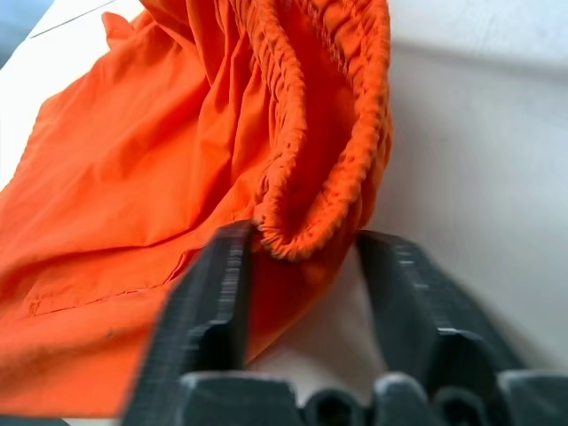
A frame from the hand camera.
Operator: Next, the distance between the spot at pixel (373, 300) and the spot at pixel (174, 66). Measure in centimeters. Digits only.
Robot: 18.8
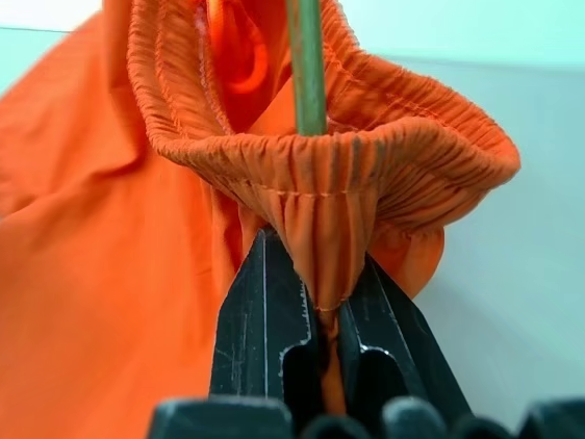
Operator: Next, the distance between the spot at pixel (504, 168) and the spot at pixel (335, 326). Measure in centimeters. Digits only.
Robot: 4.0
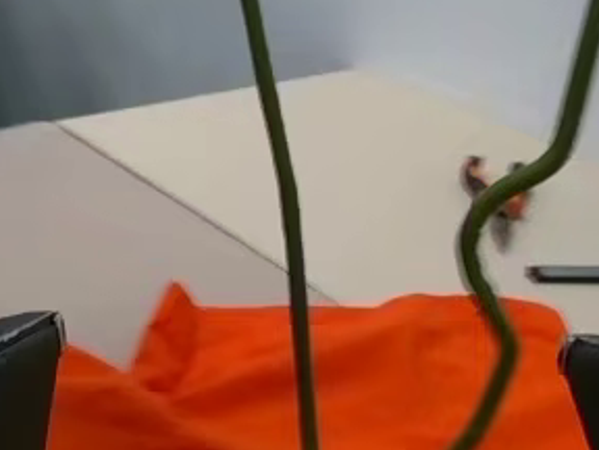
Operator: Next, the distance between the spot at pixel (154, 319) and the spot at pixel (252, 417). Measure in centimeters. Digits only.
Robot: 9.8
